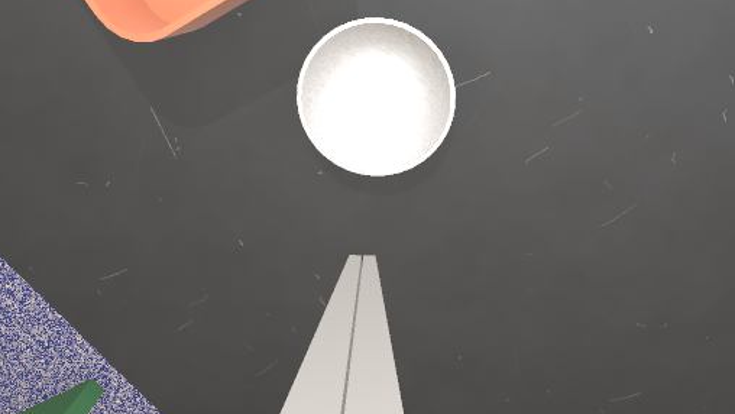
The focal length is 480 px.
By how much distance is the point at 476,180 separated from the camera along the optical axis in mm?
377

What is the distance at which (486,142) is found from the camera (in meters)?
0.363

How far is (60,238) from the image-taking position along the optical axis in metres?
0.425

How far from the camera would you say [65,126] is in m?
0.380

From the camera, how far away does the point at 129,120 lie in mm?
374

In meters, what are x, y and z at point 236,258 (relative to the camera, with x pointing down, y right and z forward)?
(0.044, -0.113, 0.423)

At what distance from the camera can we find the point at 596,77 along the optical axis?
1.106 ft

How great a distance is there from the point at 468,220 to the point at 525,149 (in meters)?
0.073

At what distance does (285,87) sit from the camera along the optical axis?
0.355 m

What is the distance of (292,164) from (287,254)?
83mm

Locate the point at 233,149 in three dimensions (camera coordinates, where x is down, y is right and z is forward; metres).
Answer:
(-0.045, -0.104, 0.379)

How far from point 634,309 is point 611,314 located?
2.0 cm

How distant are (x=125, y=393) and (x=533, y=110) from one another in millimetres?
1584

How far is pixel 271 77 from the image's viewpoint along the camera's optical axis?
1.157 ft
